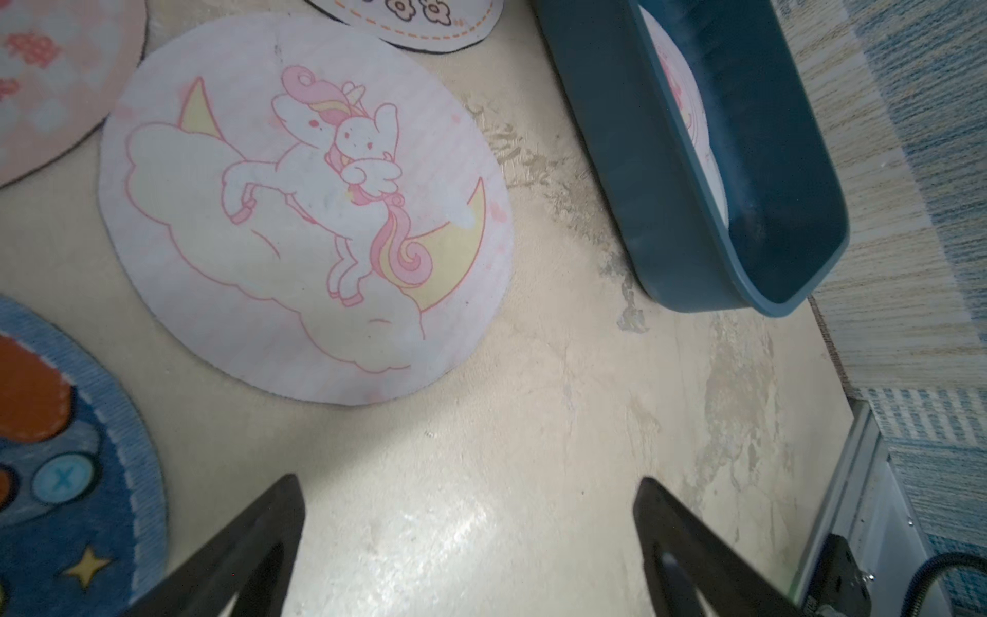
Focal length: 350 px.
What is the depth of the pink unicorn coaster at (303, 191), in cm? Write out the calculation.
Actual size ~ 16.9 cm
Edges: (216, 366), (396, 50)
Size in pixels = sqrt((396 - 216)**2 + (366 - 50)**2) = 364 px
Depth = focal length * actual size / size in pixels = 350 * 16.9 / 364 = 16.2 cm
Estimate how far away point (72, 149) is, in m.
0.12
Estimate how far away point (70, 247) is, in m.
0.11
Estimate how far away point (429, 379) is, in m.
0.16
